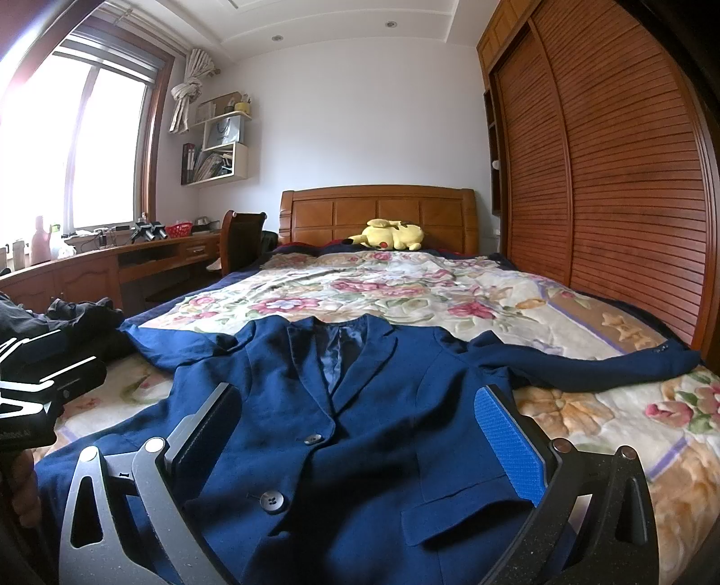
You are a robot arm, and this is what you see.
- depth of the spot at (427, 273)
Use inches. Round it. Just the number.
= 50
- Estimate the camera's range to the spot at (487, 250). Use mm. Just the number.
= 1924
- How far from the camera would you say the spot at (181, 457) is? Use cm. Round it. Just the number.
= 6
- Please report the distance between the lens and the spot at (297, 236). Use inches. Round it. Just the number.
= 77
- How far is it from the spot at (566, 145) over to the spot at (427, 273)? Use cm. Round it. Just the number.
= 89
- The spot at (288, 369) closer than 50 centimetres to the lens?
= Yes
